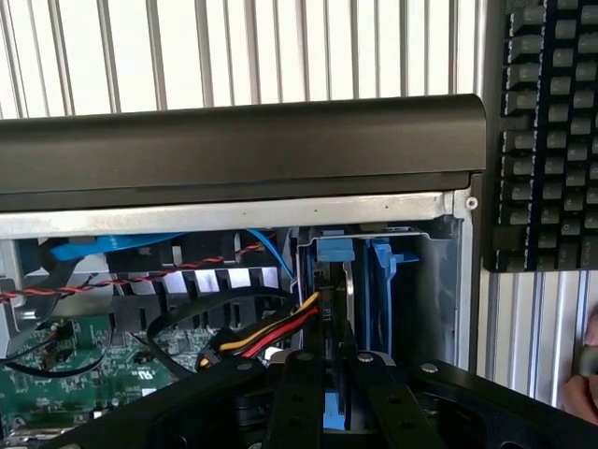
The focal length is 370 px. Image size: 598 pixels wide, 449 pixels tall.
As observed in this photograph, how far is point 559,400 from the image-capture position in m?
0.35

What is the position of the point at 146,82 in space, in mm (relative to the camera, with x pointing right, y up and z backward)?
(-128, 122, -307)

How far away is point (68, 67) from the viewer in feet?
1.00

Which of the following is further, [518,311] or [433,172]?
[518,311]

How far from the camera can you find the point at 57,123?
14.7cm

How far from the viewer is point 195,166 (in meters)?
0.14

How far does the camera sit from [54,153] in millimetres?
144

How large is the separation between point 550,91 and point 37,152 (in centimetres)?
32.1

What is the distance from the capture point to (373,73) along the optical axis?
0.30m

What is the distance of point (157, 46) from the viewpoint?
30.3 cm

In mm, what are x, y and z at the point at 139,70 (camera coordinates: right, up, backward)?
(-133, 132, -305)

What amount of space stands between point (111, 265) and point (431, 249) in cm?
18.6

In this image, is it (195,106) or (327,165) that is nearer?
(327,165)

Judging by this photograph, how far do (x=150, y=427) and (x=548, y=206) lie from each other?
310mm

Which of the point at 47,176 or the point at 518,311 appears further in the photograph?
the point at 518,311

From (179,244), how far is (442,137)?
0.15 metres

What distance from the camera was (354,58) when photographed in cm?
30.3

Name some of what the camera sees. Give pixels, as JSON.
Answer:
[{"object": "blue-framed disk", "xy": [334, 412]}]
